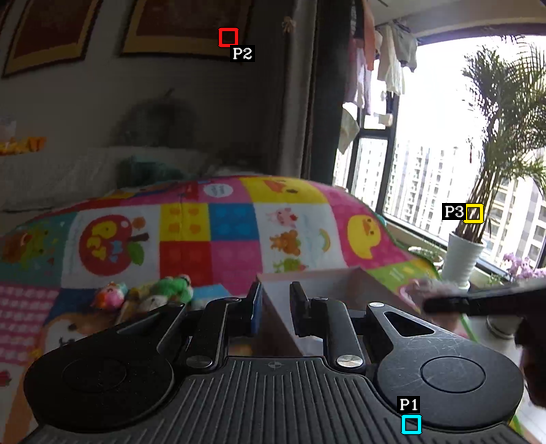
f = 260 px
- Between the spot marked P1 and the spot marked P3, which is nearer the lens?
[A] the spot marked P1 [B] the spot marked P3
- [A] the spot marked P1
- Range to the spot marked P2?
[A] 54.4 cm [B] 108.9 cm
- [B] 108.9 cm
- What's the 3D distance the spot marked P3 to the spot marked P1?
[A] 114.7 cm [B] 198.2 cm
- [B] 198.2 cm
